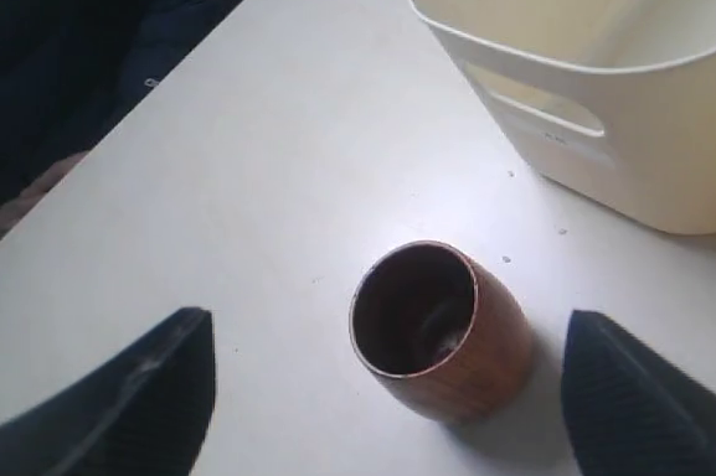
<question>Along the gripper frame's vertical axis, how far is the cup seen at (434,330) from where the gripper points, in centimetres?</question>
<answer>It's 11.5 centimetres down in the gripper's frame.</answer>
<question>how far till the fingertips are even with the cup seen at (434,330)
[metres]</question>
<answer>Roughly 0.180 metres ahead of the tips.</answer>
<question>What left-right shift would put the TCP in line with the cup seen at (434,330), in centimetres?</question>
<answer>2.4 centimetres to the right, approximately.</answer>
